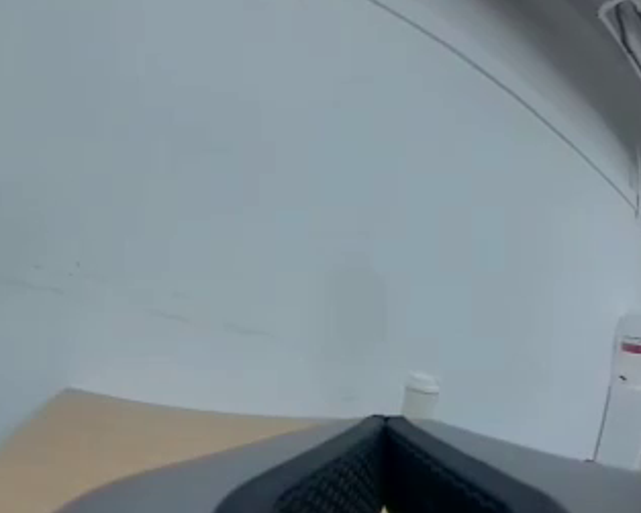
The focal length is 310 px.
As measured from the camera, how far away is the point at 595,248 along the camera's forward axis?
1.332 meters

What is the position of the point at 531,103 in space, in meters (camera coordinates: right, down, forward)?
(0.997, -0.773, 1.203)

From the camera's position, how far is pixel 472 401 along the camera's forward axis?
97.0 centimetres

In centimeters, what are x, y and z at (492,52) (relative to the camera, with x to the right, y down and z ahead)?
(75.1, -96.2, 113.7)

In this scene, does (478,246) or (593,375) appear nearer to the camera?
(478,246)

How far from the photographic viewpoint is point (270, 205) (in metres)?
0.793

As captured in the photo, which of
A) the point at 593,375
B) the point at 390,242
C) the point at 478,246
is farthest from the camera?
the point at 593,375

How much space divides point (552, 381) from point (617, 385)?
795 millimetres

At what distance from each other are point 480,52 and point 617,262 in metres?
1.582

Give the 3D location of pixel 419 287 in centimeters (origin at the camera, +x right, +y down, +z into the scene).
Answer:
(30.6, 9.5, 92.2)

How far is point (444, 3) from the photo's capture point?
106.1 cm

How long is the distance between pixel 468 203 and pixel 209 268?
0.863 metres

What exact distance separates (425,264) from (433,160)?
0.359 meters

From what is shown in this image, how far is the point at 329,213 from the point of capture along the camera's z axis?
33.13 inches

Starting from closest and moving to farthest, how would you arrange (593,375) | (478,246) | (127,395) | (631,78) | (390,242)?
(127,395) → (390,242) → (478,246) → (593,375) → (631,78)

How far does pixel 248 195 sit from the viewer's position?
778 millimetres

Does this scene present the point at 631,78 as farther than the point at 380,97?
Yes

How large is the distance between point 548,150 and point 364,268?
118.0 cm

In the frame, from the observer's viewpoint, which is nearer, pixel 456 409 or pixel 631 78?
pixel 456 409

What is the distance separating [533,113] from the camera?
3.930ft

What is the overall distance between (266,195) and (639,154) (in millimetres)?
3057

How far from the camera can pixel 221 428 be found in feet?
2.083

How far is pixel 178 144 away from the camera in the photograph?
73.0 cm
